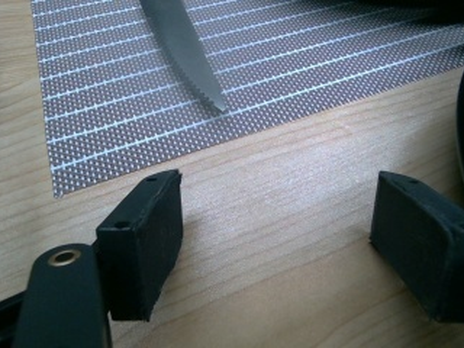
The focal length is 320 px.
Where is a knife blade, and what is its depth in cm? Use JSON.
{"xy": [193, 58], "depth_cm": 13.8}
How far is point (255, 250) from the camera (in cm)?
10.2
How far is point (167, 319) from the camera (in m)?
0.091
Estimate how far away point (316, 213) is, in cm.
10.9
